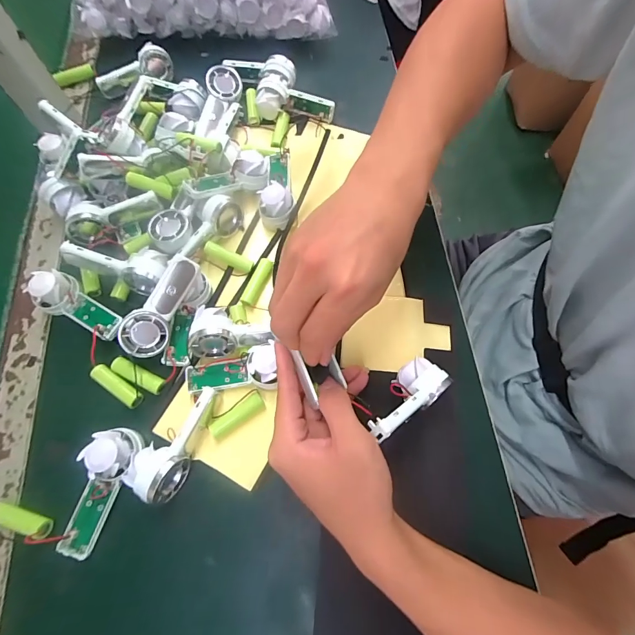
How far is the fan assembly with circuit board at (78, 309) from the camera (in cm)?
33.9
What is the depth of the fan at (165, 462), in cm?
29.1
